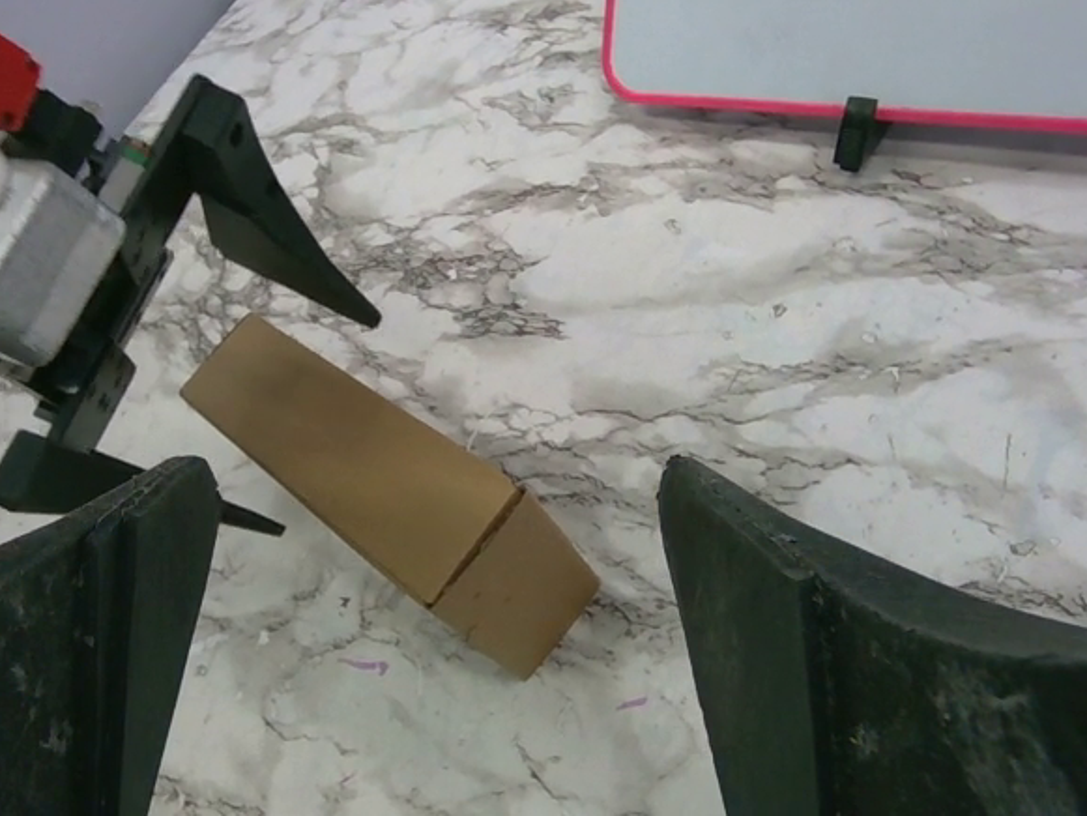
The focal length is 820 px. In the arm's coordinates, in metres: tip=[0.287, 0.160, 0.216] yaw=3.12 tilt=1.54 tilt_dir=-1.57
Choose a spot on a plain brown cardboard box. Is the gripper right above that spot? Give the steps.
Plain brown cardboard box: at (416, 502)
Spot straight below the gripper: (673, 734)
Offset right in the picture ~ -0.059 m
Offset up in the picture ~ 0.061 m
Picture right, in the arm's axes = (cos(yaw), sin(yaw)) = (cos(3.12), sin(3.12)) = (-1.000, 0.022)
Picture up, in the arm's axes = (-sin(yaw), cos(yaw)) = (-0.022, -1.000)
Move = offset right * picture right + offset up * picture up = -0.059 * (-1.000, 0.022) + 0.061 * (-0.022, -1.000) = (0.058, -0.062) m
Goal = tip + move = (0.287, 0.160) + (0.058, -0.062) = (0.345, 0.098) m
Length of the move = sqrt(0.058**2 + (-0.062)**2) = 0.085 m
Lined up (within 0.02 m)? 0.085 >= 0.02, so no
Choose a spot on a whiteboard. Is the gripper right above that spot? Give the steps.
Whiteboard: at (1001, 21)
Spot straight below the gripper: (673, 734)
Offset right in the picture ~ 0.192 m
Offset up in the picture ~ 0.245 m
Picture right, in the arm's axes = (cos(yaw), sin(yaw)) = (cos(3.12), sin(3.12)) = (-1.000, 0.022)
Picture up, in the arm's axes = (-sin(yaw), cos(yaw)) = (-0.022, -1.000)
Move = offset right * picture right + offset up * picture up = 0.192 * (-1.000, 0.022) + 0.245 * (-0.022, -1.000) = (-0.197, -0.241) m
Goal = tip + move = (0.287, 0.160) + (-0.197, -0.241) = (0.090, -0.081) m
Length of the move = sqrt((-0.197)**2 + (-0.241)**2) = 0.311 m
Lined up (within 0.02 m)? 0.311 >= 0.02, so no
